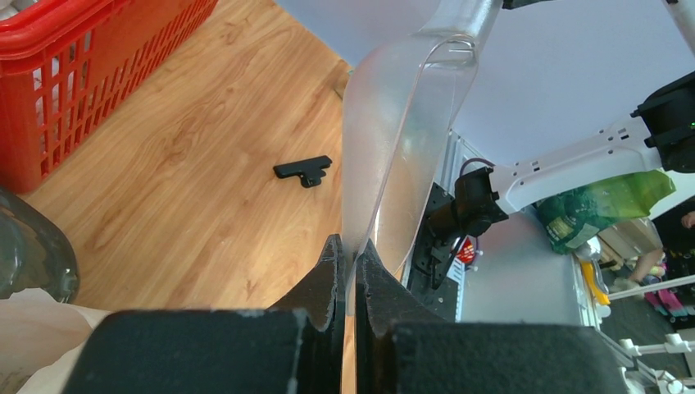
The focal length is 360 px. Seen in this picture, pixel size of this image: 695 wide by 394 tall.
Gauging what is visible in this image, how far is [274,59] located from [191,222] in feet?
1.110

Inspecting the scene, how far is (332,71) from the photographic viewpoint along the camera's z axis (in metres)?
0.692

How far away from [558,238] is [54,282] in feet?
3.105

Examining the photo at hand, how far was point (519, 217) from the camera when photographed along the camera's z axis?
0.859m

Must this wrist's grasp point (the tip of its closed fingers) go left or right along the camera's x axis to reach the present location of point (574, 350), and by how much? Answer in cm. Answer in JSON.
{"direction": "right", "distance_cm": 2.2}

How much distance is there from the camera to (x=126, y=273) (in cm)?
35.0

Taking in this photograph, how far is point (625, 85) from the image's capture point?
67.5 cm

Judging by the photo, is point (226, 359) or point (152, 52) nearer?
point (226, 359)

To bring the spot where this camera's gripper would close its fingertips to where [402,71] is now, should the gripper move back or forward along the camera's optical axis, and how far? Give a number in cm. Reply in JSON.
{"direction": "back", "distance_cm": 2.4}

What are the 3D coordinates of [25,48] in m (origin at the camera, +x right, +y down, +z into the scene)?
(-0.156, -0.072, 0.167)

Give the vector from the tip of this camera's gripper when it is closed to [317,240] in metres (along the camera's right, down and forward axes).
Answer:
(-0.050, 0.039, 0.349)

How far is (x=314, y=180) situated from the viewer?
1.744ft

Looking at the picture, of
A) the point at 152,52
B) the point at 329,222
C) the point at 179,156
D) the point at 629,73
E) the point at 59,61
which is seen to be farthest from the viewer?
the point at 629,73

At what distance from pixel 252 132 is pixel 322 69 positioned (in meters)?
0.237

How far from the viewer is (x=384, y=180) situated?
121mm

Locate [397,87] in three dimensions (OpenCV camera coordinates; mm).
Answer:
(15, -39, 123)

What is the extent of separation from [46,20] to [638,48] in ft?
2.685

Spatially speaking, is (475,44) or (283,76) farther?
(283,76)

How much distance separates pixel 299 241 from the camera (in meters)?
0.481

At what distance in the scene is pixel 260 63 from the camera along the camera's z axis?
1.922 ft

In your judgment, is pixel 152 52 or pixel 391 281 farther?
pixel 152 52

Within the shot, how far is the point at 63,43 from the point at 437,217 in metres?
0.534

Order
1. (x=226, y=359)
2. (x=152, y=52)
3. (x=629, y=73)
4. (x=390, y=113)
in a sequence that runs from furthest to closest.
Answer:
(x=629, y=73) → (x=152, y=52) → (x=390, y=113) → (x=226, y=359)

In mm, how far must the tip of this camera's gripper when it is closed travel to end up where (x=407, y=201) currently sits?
29

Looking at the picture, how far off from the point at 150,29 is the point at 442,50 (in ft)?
1.066

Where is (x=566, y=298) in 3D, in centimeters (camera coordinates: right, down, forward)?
(49.8, 22.8, 82.1)

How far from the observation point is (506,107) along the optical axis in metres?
0.775
